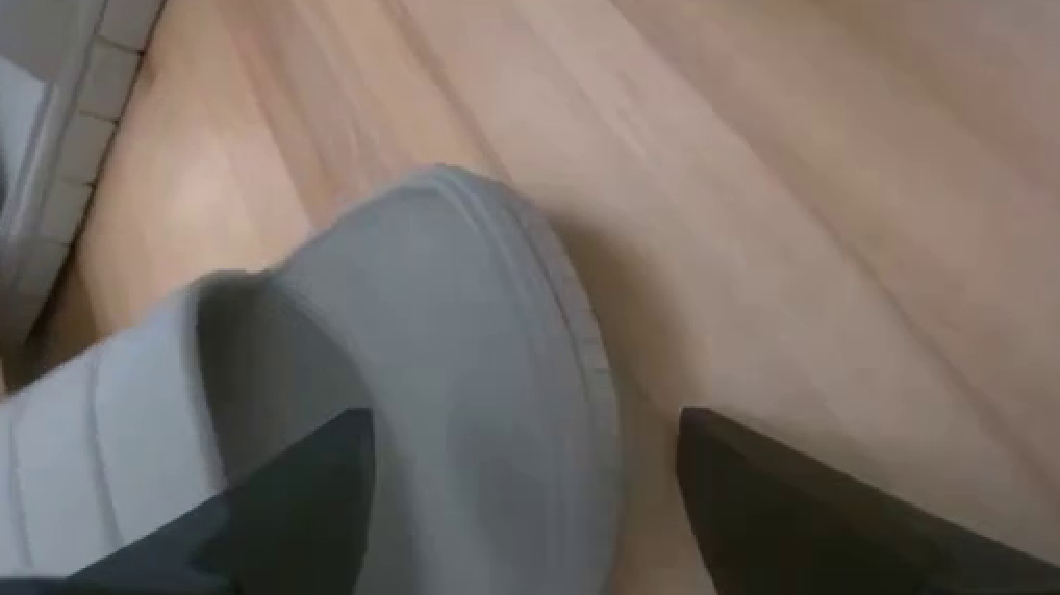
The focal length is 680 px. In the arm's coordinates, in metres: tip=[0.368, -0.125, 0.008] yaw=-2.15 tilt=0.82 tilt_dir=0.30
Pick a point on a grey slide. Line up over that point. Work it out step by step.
Grey slide: pixel (417, 321)
Going straight down, the gripper lands at: (539, 430)
Gap right in the picture ≈ -0.021 m
Gap up in the picture ≈ 0.018 m
Picture right, in the arm's axes = (cos(yaw), sin(yaw)) = (cos(-2.15), sin(-2.15)) = (-0.547, -0.837)
Picture up, in the arm's axes = (-sin(yaw), cos(yaw)) = (0.837, -0.547)
Move = gap right * picture right + gap up * picture up = -0.021 * (-0.547, -0.837) + 0.018 * (0.837, -0.547) = (0.027, 0.008) m
Target = tip + move = (0.368, -0.125) + (0.027, 0.008) = (0.395, -0.117) m
Distance to move = sqrt(0.027^2 + 0.008^2) = 0.028 m
Lined up to begin with (within 0.02 m)? 0.028 >= 0.02, so no
